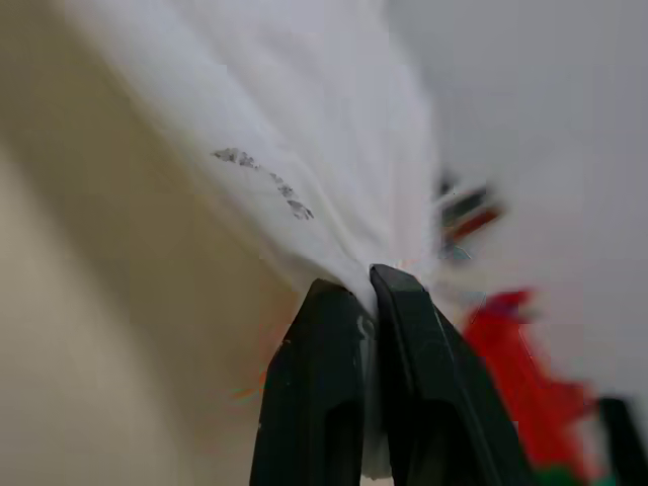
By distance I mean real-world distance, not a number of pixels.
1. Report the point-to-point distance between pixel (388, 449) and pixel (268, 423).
2.5 cm
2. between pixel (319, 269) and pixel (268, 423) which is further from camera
Pixel (319, 269)
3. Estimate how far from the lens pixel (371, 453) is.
6.8 cm
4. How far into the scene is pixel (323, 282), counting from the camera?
7.8 cm
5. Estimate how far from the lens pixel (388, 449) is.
6.9 cm
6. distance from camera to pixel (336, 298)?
7.3 cm
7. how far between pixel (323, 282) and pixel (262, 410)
2.7 cm
